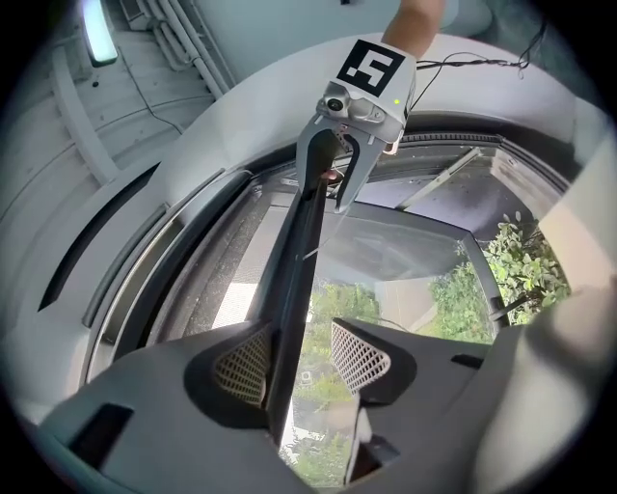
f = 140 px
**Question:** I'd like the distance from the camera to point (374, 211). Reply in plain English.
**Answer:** From the lens, point (374, 211) is about 41.3 cm away.

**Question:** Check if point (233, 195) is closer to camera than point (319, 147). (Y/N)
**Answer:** N

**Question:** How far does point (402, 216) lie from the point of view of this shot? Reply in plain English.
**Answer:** Point (402, 216) has a depth from the camera of 40.5 cm.

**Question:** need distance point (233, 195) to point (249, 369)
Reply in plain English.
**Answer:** Measured point to point, point (233, 195) and point (249, 369) are 36.5 cm apart.

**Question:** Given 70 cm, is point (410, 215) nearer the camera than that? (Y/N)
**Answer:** Y

